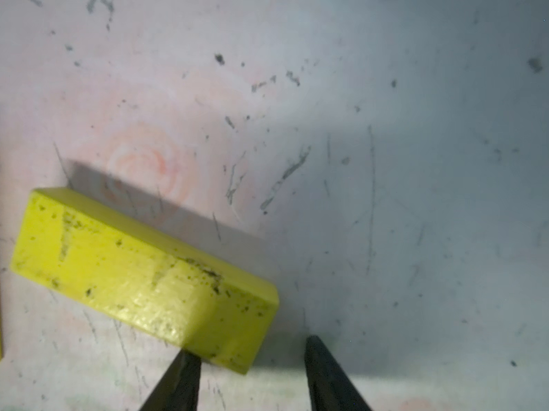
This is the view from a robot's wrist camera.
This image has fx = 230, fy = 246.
<question>I'd like the distance from the camera to the yellow block at (89, 252). Measure in centimetres.</question>
<answer>7.6 cm.</answer>
<question>how much sideways and how much vertical for the gripper to target the yellow block at (89, 252)
Measure in centimetres.</question>
<answer>5.2 cm to the left, then 4.4 cm up.</answer>
